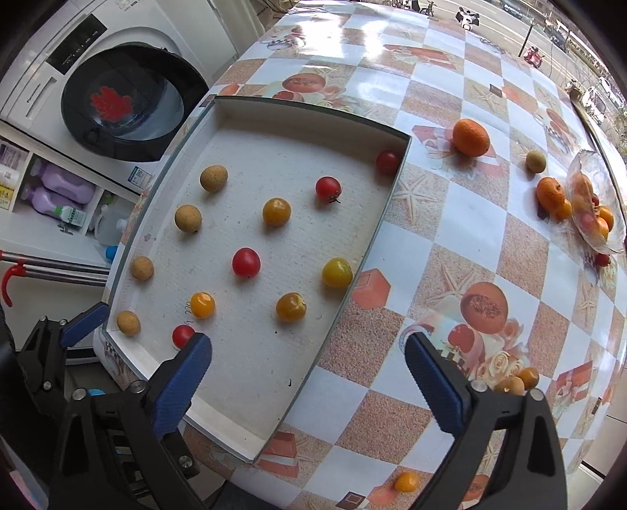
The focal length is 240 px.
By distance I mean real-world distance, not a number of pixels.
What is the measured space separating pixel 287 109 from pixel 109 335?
0.295 meters

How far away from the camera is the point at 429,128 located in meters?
0.188

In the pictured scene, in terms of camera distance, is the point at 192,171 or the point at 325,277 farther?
the point at 192,171

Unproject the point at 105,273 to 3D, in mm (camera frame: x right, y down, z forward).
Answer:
(-496, 12, 438)

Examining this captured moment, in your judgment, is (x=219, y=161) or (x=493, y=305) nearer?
(x=493, y=305)

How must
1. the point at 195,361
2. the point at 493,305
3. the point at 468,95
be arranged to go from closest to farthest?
1. the point at 195,361
2. the point at 493,305
3. the point at 468,95

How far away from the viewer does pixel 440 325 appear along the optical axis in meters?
0.165

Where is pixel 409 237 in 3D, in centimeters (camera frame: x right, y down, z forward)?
(8.1, -2.4, 18.0)

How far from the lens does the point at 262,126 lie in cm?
21.8

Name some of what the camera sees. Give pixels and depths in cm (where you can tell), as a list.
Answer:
- shallow white tray [333, 229]: 18.9 cm
- longan [536, 161]

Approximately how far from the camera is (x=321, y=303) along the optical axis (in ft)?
0.598

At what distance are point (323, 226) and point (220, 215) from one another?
0.096 metres

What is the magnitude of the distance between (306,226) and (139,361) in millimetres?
214

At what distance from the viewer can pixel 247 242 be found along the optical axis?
19.9 cm

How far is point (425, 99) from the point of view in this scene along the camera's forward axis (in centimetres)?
19.3

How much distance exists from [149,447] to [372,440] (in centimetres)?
18.3

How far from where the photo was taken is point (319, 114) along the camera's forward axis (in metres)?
0.181

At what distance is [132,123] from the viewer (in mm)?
567
